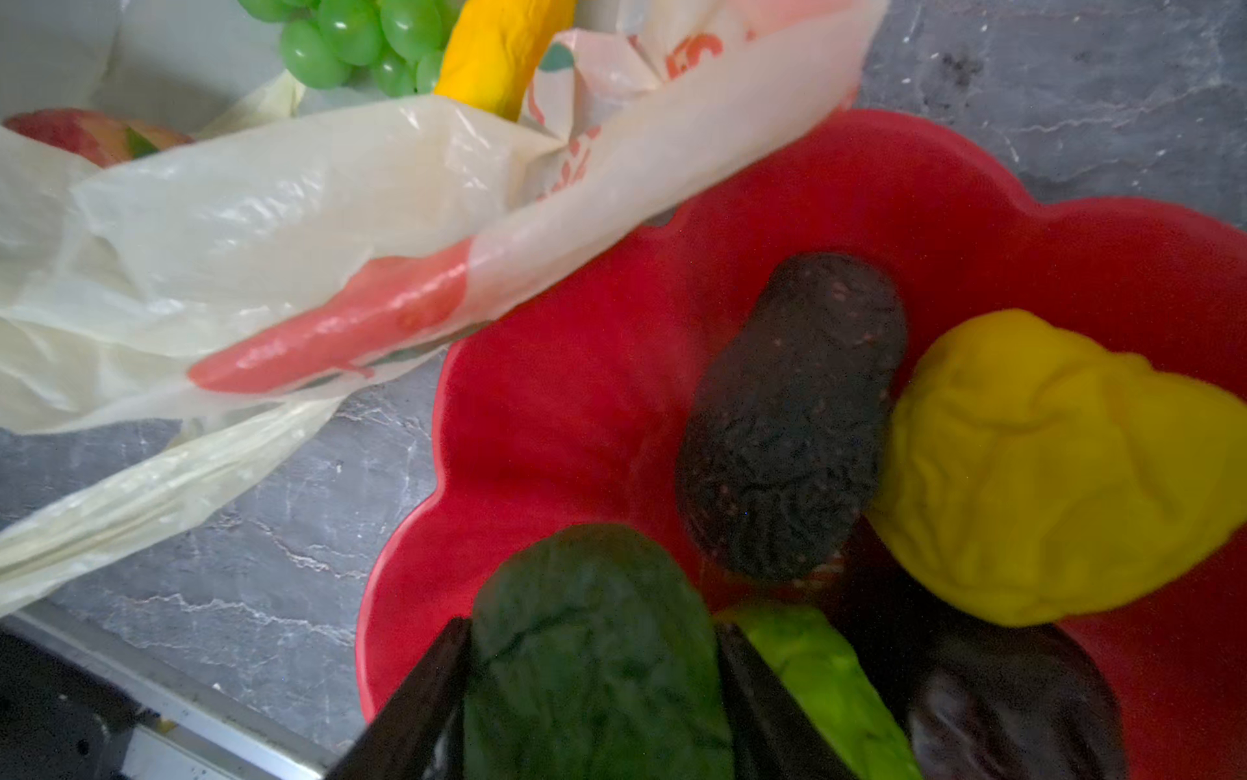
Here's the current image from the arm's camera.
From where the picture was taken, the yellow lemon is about 8.8 centimetres away.
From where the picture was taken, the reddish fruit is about 12.9 centimetres away.
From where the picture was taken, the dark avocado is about 10.5 centimetres away.
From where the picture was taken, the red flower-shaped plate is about 14.0 centimetres away.
